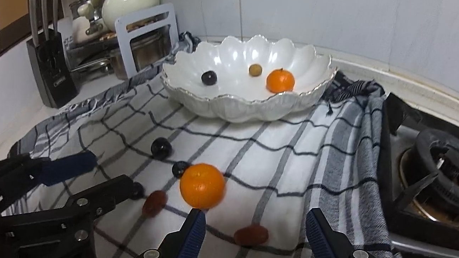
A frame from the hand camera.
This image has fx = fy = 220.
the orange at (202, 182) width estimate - 4 centimeters.
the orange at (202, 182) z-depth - 19 centimeters.
